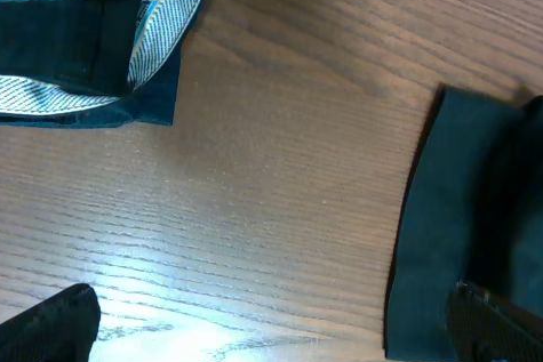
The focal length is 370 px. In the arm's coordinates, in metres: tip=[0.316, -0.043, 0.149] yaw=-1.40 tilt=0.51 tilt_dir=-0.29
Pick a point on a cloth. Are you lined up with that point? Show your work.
Cloth: pixel (66, 62)
Where the gripper would land: (215, 218)
Error right in the picture ≈ -0.074 m
Error up in the picture ≈ 0.081 m
Picture right, in the arm's axes = (cos(yaw), sin(yaw)) = (cos(-1.40), sin(-1.40)) = (0.170, -0.985)
Picture up, in the arm's axes = (-sin(yaw), cos(yaw)) = (0.985, 0.170)
Move = error right · picture right + error up · picture up = -0.074 · (0.170, -0.985) + 0.081 · (0.985, 0.170) = (0.067, 0.087) m
Goal = tip + move = (0.316, -0.043) + (0.067, 0.087) = (0.383, 0.044) m
Length of the move = √(0.067² + 0.087²) = 0.110 m
Lined up (within 0.02 m)? 0.110 ≥ 0.02, so no
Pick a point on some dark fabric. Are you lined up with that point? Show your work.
Dark fabric: pixel (518, 225)
Where the gripper would land: (215, 218)
Error right in the picture ≈ 0.233 m
Error up in the picture ≈ -0.008 m
Picture right, in the arm's axes = (cos(yaw), sin(yaw)) = (cos(-1.40), sin(-1.40)) = (0.170, -0.985)
Picture up, in the arm's axes = (-sin(yaw), cos(yaw)) = (0.985, 0.170)
Move = error right · picture right + error up · picture up = 0.233 · (0.170, -0.985) + (-0.008) · (0.985, 0.170) = (0.032, -0.231) m
Goal = tip + move = (0.316, -0.043) + (0.032, -0.231) = (0.348, -0.274) m
Length of the move = √(0.032² + (-0.231)²) = 0.233 m
Lined up (within 0.02 m)? 0.233 ≥ 0.02, so no
